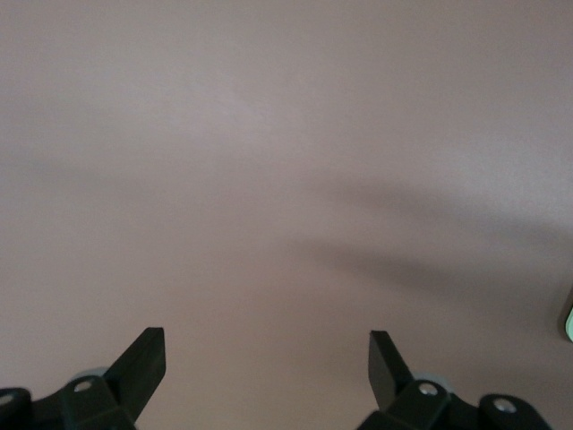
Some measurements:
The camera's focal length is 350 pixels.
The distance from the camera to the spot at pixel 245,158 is 491 millimeters.
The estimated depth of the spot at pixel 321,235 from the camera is 506 millimeters.
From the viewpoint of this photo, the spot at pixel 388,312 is 522 millimeters away.
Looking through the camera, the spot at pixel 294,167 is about 490 millimeters away.
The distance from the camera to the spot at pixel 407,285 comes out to 512 millimeters.
